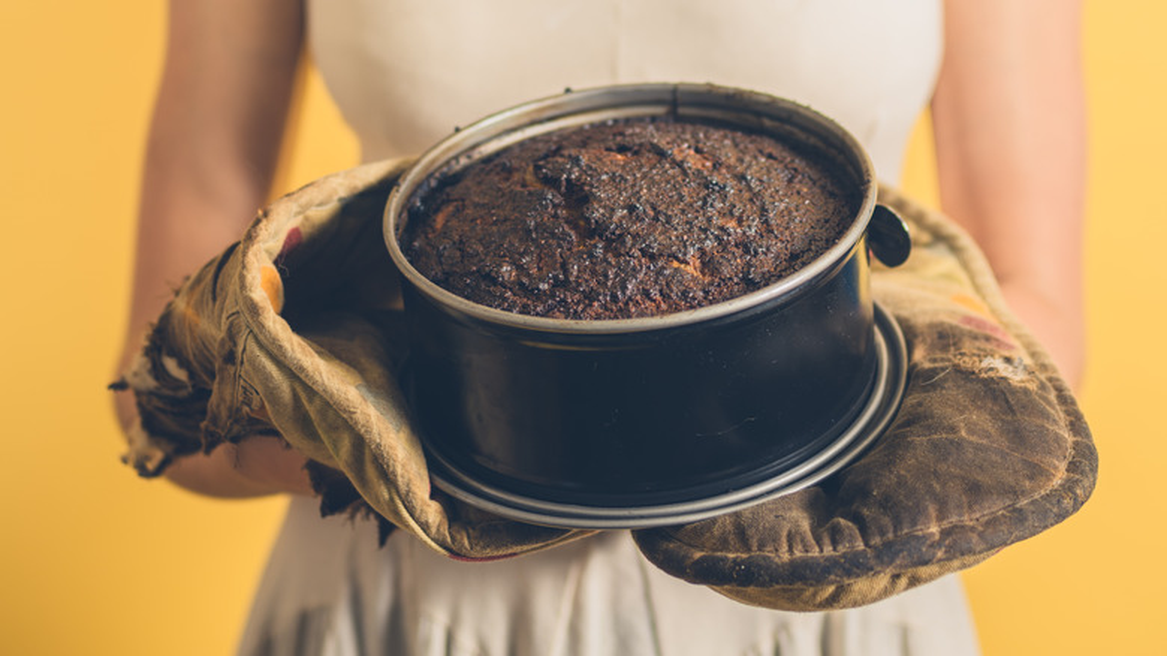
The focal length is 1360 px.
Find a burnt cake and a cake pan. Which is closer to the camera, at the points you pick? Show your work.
Burnt cake: pixel (629, 217), depth ≈ 55.8 cm
Cake pan: pixel (650, 367), depth ≈ 49.9 cm
Comparison: 49.9 < 55.8
Closer: cake pan
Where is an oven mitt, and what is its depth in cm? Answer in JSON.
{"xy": [310, 367], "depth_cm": 54.0}
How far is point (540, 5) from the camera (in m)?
0.741
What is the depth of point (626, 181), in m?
0.576
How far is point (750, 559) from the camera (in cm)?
52.4
